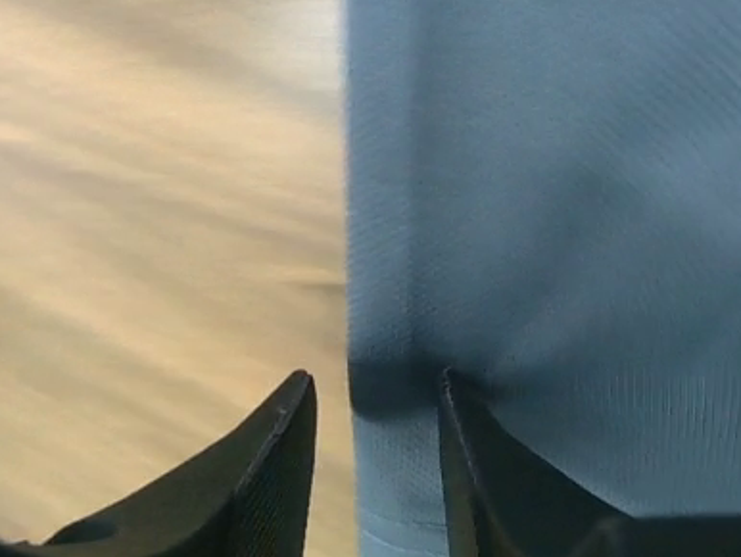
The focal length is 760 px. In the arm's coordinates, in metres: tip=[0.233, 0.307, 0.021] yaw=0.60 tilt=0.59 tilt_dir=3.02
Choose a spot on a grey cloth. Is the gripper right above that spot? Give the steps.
Grey cloth: pixel (682, 77)
Going straight down, the gripper lands at: (382, 378)
Error right in the image: about 0.049 m
Error up in the image: about 0.065 m
Image right, in the arm's axes = (cos(yaw), sin(yaw)) = (cos(0.60), sin(0.60)) = (0.825, 0.565)
Image up, in the arm's axes = (-sin(yaw), cos(yaw)) = (-0.565, 0.825)
Move = error right * image right + error up * image up = 0.049 * (0.825, 0.565) + 0.065 * (-0.565, 0.825) = (0.004, 0.081) m
New position = tip + move = (0.233, 0.307) + (0.004, 0.081) = (0.237, 0.388) m
Length of the move = sqrt(0.004^2 + 0.081^2) = 0.081 m
Lined up (within 0.02 m)? 0.081 >= 0.02, so no
